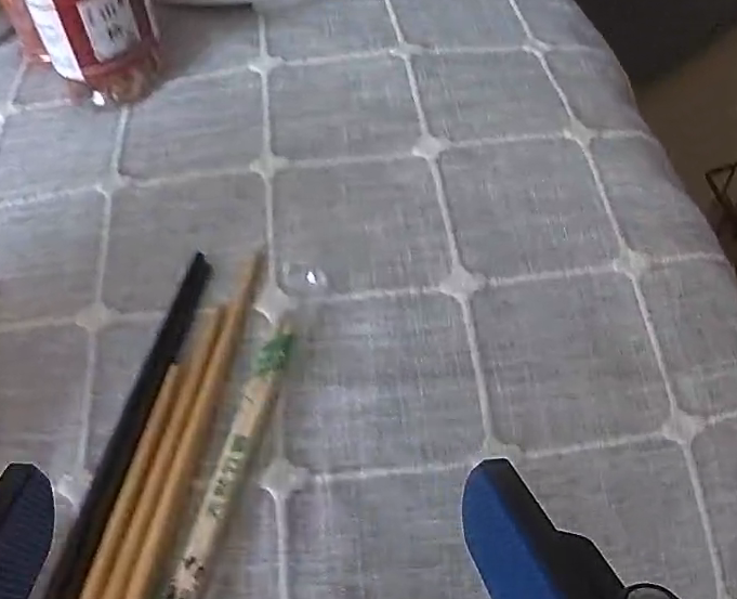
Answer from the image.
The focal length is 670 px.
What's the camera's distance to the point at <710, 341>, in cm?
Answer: 23.5 centimetres
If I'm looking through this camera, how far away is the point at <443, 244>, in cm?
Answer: 26.2 centimetres
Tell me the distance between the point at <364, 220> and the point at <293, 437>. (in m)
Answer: 0.095 metres
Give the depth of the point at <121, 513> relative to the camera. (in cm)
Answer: 20.1 centimetres
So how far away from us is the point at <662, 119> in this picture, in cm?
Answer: 72.2 centimetres
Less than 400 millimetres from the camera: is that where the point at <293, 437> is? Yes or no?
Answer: yes
